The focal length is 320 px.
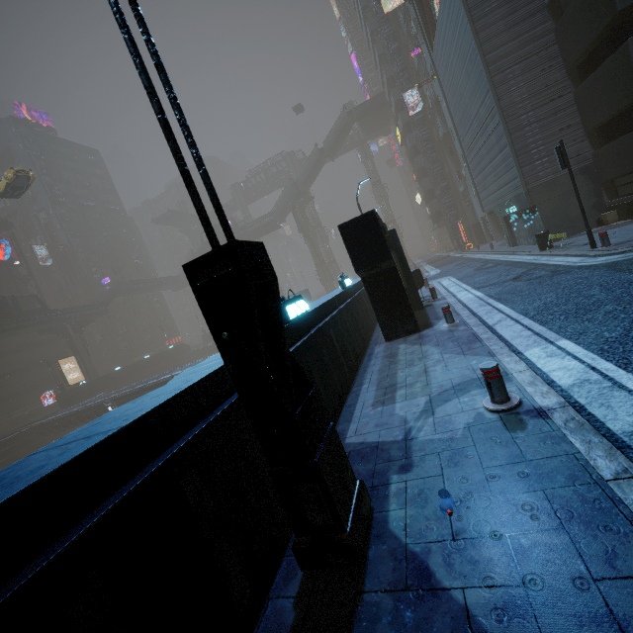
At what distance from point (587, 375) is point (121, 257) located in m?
79.5

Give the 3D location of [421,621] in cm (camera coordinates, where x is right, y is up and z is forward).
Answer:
(73, -213, 221)

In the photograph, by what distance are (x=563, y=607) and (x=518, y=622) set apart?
0.95 feet

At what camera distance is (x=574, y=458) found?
304cm

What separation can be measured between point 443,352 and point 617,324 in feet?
9.65

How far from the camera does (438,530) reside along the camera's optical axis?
9.34 feet

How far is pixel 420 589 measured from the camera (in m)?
2.41

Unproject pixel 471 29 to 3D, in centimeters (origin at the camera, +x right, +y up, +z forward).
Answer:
(760, 1411, 1554)

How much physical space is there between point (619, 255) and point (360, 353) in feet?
26.9

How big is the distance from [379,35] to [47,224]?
2451 inches

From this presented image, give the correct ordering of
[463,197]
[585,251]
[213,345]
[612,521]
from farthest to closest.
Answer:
[213,345]
[463,197]
[585,251]
[612,521]

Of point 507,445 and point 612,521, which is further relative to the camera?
point 507,445

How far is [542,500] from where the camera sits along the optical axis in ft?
8.98

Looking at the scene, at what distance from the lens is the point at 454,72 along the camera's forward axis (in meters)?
20.4

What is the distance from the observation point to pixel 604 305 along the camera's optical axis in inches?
247

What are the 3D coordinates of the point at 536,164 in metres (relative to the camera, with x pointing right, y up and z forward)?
(11.14, 7.68, 16.02)

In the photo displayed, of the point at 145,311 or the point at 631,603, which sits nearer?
the point at 631,603

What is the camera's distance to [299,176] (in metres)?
56.4

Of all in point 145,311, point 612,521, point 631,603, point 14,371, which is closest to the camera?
point 631,603

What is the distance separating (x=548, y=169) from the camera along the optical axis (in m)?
15.9

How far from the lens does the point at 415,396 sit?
5605mm

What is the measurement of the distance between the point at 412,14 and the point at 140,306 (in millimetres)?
66706

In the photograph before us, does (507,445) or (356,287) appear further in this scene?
(356,287)
